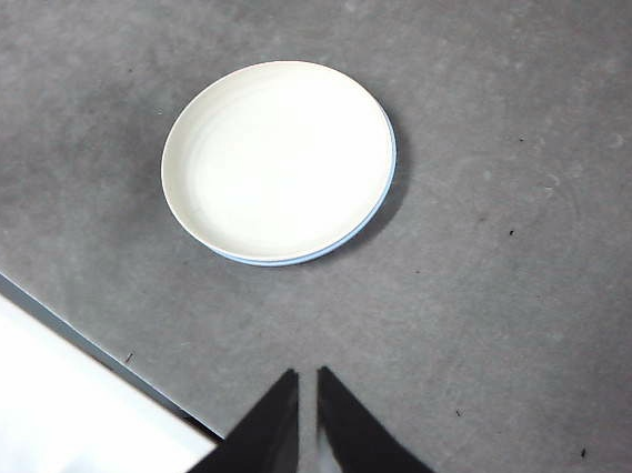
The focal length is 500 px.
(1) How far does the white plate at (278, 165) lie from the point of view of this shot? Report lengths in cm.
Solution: 45.8 centimeters.
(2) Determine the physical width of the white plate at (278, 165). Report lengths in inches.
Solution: 7.8 inches.
